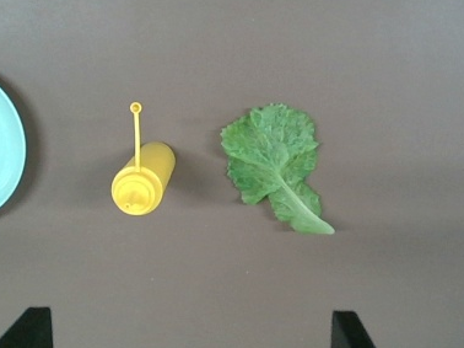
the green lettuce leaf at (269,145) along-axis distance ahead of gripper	39.7 cm
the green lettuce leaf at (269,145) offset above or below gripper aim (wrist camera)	up by 1.7 cm
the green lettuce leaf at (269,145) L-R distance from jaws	right by 6.3 cm
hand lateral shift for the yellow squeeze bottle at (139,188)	left by 6.6 cm
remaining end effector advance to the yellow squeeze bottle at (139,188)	26.5 cm
